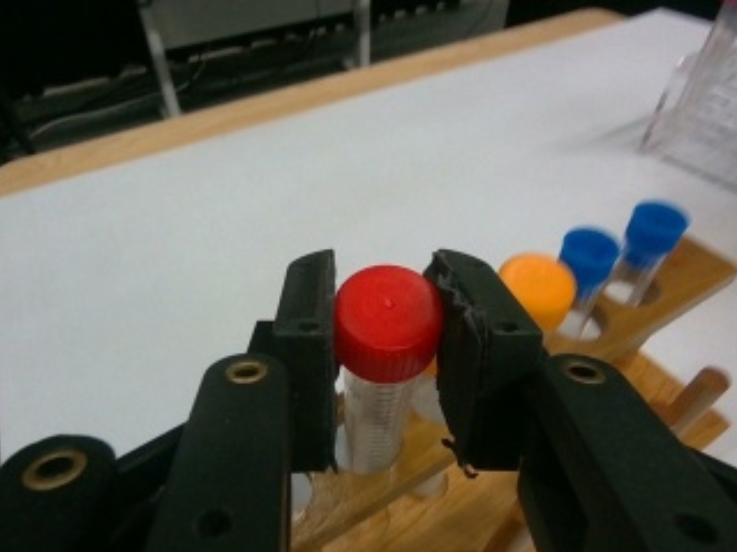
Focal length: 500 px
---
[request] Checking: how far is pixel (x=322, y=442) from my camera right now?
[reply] ~79 millimeters
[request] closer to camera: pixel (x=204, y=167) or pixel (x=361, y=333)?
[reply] pixel (x=361, y=333)
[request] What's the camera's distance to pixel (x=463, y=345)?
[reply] ~81 millimeters
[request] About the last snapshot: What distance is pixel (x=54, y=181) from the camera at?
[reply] ~421 millimeters
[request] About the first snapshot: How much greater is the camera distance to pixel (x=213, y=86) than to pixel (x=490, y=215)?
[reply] ~1554 millimeters
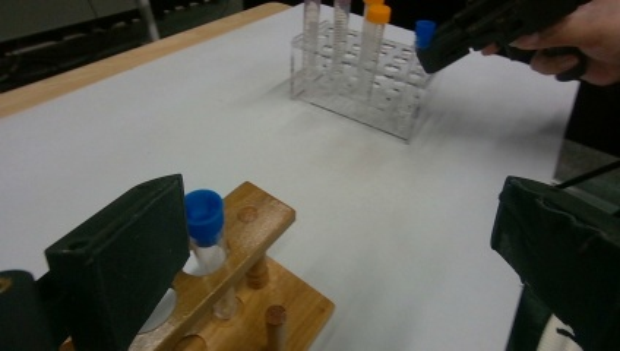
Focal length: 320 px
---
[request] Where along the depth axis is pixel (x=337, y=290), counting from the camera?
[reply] ~224 millimeters
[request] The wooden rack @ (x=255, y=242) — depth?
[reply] ~150 millimeters
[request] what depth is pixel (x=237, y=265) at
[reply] ~141 millimeters
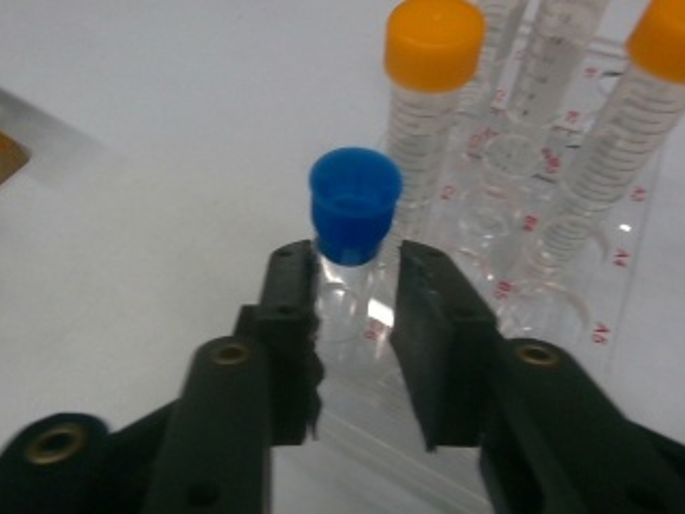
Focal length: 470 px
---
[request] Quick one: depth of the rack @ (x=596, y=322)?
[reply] ~196 millimeters
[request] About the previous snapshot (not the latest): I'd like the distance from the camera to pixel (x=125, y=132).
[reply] ~335 millimeters
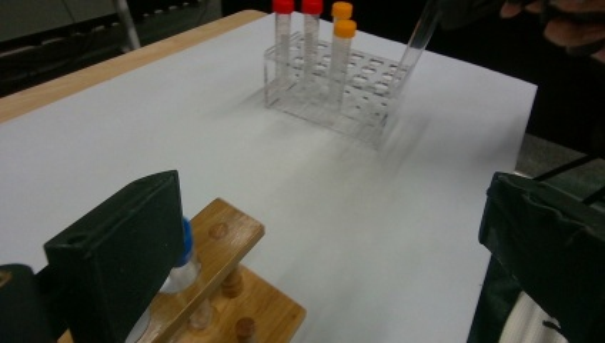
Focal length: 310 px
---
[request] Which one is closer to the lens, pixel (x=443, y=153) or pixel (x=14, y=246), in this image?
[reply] pixel (x=14, y=246)
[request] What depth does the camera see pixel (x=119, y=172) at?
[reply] ~307 millimeters
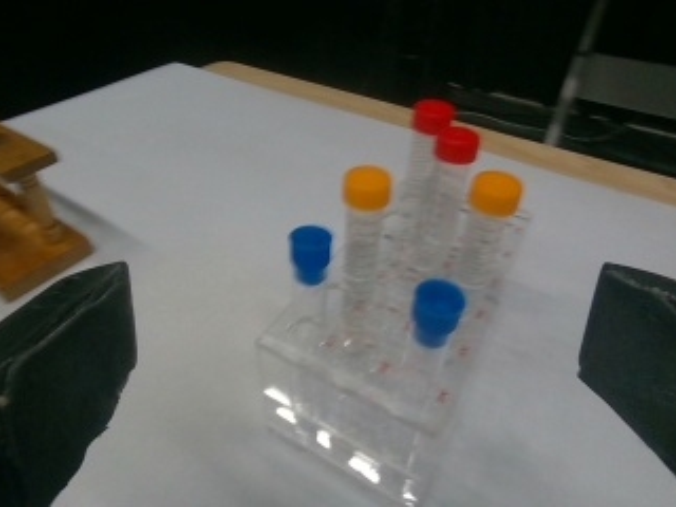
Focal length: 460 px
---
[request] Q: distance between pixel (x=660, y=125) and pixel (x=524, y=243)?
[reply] ~1921 millimeters
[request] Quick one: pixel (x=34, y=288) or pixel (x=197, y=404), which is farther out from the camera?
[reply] pixel (x=34, y=288)
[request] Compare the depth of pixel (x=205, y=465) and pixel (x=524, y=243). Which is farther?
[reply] pixel (x=524, y=243)
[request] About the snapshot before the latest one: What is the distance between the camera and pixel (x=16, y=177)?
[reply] ~295 millimeters
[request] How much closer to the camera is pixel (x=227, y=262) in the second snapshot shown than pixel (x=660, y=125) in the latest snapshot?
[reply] 1714 millimeters
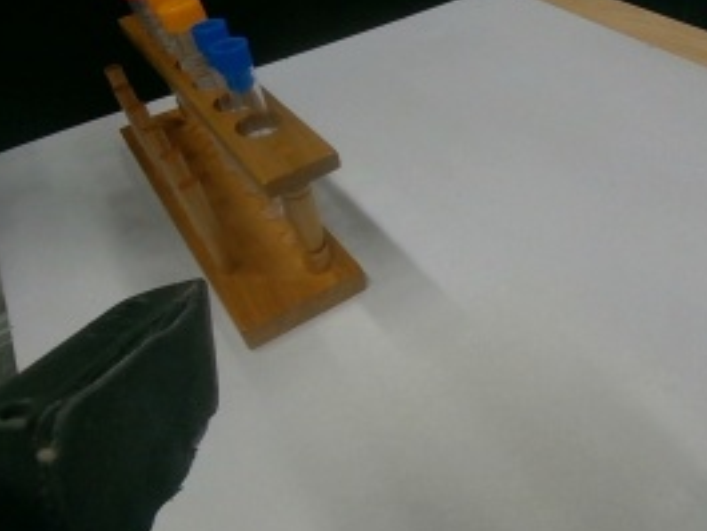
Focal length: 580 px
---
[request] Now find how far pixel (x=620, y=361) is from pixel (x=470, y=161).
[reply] ~177 millimeters
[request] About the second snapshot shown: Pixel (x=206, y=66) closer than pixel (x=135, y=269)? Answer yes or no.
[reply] no
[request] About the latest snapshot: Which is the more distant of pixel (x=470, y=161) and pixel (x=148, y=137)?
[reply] pixel (x=470, y=161)
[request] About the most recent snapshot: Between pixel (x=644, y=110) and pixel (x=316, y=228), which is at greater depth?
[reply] pixel (x=644, y=110)
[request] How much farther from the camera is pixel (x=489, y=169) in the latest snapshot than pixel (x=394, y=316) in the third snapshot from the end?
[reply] 147 millimeters
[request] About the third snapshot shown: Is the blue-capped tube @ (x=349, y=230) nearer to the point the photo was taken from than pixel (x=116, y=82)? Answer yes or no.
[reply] yes
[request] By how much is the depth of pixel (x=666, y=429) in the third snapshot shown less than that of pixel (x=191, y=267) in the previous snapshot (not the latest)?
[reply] 154 millimeters
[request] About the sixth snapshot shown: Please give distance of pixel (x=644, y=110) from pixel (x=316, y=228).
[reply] ~265 millimeters
